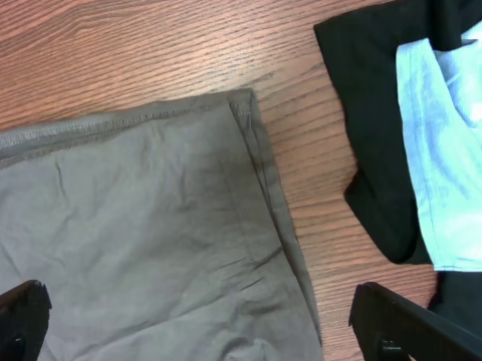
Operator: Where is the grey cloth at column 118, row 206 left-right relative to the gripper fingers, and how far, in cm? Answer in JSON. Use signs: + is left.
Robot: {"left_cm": 8.1}
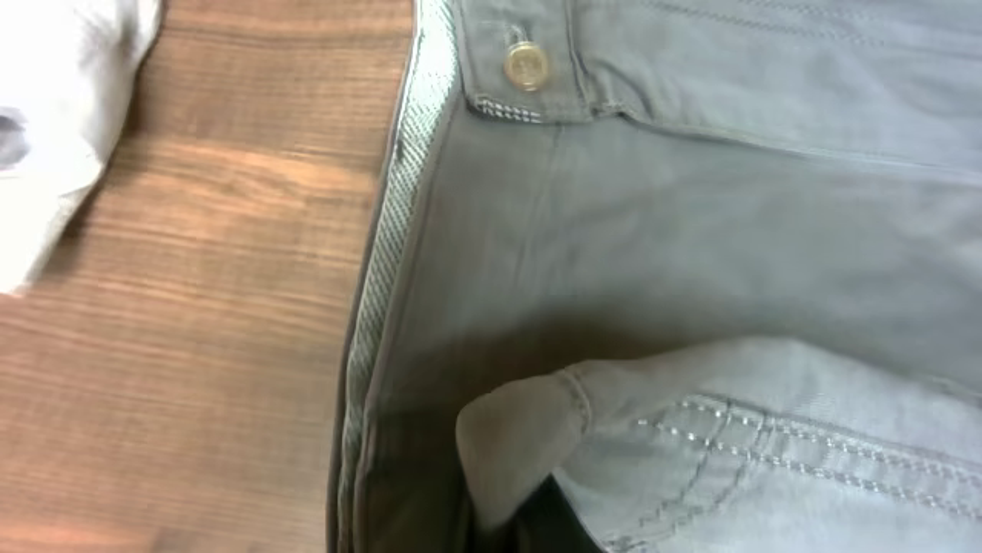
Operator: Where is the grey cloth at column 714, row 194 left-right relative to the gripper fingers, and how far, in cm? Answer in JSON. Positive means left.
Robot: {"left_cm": -8.8}
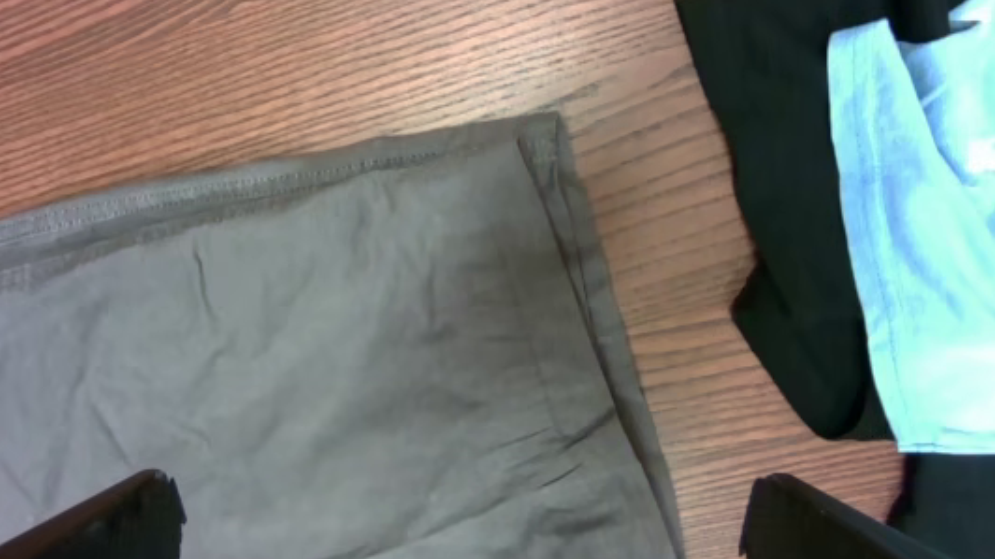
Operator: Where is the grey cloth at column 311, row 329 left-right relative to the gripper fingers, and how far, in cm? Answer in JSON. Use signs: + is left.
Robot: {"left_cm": 8.1}
